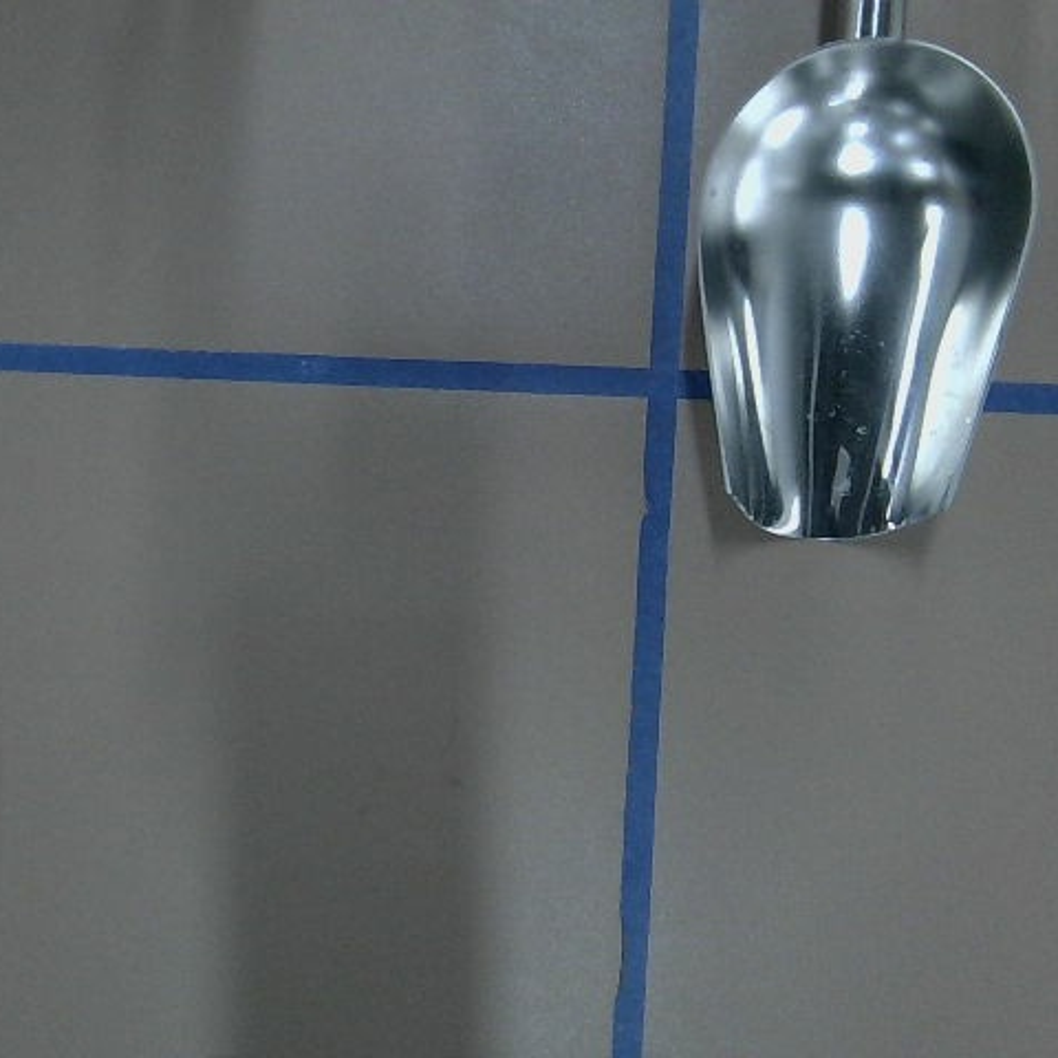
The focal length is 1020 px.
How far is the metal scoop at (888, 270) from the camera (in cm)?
30.4
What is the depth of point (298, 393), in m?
0.35
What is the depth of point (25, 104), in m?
0.36
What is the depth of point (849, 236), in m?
0.31
